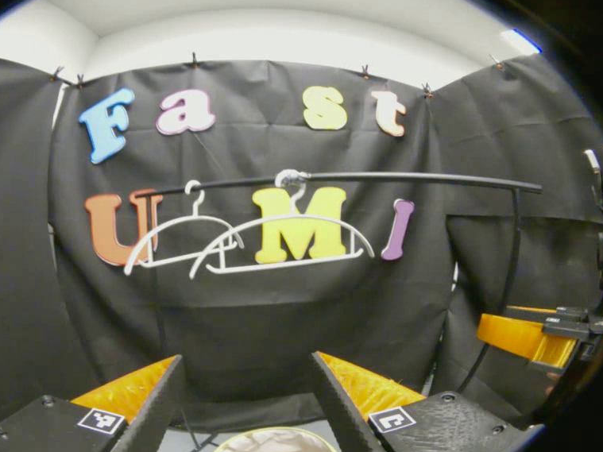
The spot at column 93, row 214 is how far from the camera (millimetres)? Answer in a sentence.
From the viewpoint of this photo, the spot at column 93, row 214 is 664 millimetres away.
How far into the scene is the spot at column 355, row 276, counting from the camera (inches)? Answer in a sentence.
From where the picture was taken, the spot at column 355, row 276 is about 36 inches away.
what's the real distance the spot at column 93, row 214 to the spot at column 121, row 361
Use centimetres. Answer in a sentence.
The real-world distance between the spot at column 93, row 214 and the spot at column 121, row 361 is approximately 69 centimetres.
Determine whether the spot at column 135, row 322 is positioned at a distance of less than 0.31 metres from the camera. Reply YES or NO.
NO
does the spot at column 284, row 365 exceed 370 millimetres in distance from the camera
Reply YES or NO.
YES
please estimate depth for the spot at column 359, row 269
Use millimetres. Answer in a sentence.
The camera is separated from the spot at column 359, row 269 by 908 millimetres.
